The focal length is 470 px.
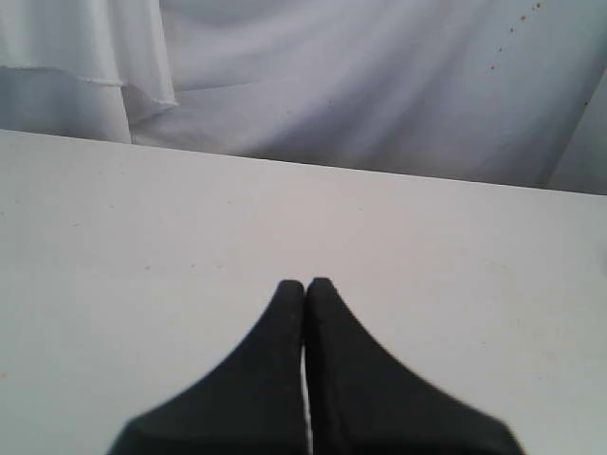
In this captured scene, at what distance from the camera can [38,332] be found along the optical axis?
0.37m

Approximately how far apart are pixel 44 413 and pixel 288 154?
60.7 cm

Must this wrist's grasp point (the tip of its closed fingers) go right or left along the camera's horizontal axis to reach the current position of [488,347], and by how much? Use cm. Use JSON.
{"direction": "right", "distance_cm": 15.4}

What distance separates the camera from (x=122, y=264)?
0.45 m

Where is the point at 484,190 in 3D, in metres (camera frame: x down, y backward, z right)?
(-0.023, -0.657, 0.255)

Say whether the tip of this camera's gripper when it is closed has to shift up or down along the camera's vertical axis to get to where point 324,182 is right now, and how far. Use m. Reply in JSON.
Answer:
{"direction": "up", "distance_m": 0.065}

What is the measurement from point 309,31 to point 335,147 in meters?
0.20

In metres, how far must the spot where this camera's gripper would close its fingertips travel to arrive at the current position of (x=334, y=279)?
0.34

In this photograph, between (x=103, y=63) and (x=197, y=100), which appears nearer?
(x=103, y=63)

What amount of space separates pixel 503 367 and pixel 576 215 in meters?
0.33

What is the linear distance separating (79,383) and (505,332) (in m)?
0.34

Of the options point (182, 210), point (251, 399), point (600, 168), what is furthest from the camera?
point (600, 168)

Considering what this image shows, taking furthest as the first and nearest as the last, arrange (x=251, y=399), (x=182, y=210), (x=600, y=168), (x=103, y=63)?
(x=600, y=168) > (x=103, y=63) > (x=182, y=210) > (x=251, y=399)

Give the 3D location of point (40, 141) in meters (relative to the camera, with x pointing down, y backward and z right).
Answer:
(-0.093, -0.676, -0.375)

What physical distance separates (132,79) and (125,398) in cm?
60.9

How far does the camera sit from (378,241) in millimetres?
518

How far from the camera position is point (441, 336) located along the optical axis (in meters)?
0.40

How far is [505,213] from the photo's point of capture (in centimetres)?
60.0

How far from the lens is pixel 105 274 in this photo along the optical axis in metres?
0.43

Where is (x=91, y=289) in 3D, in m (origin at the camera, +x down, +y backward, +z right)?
(0.073, -0.414, -0.185)

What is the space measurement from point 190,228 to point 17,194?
0.21 metres

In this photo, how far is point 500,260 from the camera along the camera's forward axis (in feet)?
1.66

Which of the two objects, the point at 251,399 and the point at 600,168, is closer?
the point at 251,399

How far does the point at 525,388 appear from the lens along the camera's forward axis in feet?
1.17

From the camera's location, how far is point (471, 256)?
0.51m

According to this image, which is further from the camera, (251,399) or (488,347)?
(488,347)

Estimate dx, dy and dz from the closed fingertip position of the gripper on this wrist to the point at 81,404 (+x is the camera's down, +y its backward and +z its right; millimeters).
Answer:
(100, -196, -149)
